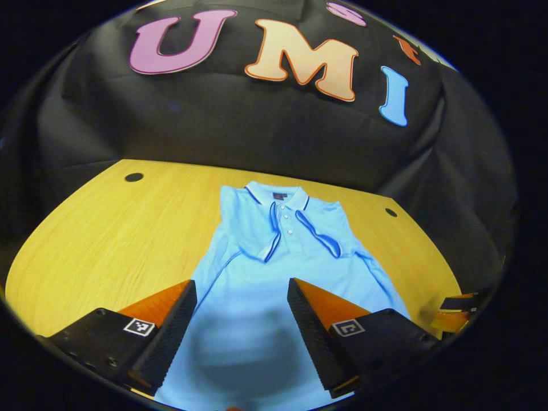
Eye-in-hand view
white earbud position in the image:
Not in this picture
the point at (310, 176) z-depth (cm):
61.1
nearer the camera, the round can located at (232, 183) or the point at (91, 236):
Not in frame
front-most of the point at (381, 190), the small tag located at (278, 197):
small tag located at (278, 197)
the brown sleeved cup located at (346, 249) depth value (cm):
No brown sleeved cup in this image
